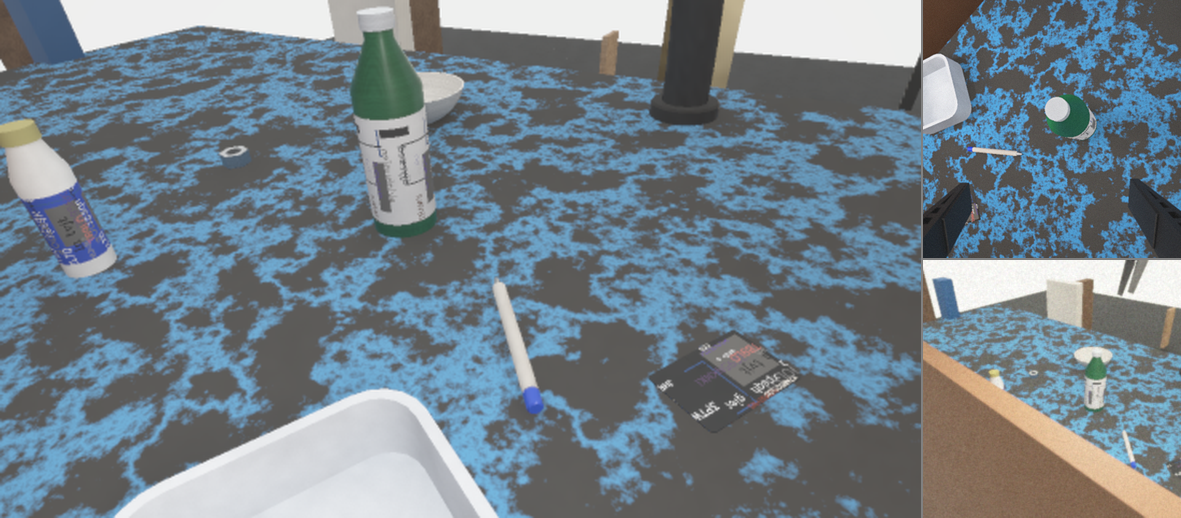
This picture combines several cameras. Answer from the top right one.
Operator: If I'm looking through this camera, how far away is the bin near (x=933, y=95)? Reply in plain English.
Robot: Relative to the camera, the bin near (x=933, y=95) sits at a depth of 23 inches.
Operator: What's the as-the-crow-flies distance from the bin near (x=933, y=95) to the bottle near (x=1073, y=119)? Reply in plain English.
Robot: The real-world distance between the bin near (x=933, y=95) and the bottle near (x=1073, y=119) is approximately 17 inches.
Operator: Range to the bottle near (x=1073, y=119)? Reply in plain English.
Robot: The distance from the camera to the bottle near (x=1073, y=119) is 12 inches.
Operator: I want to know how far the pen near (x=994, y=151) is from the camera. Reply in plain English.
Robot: In this image, the depth of the pen near (x=994, y=151) is roughly 20 inches.
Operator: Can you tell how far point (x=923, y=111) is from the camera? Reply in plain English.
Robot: The distance between the lens and point (x=923, y=111) is 23 inches.
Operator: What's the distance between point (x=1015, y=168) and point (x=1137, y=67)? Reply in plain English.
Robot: The estimated distance from point (x=1137, y=67) to point (x=1015, y=168) is 13 inches.
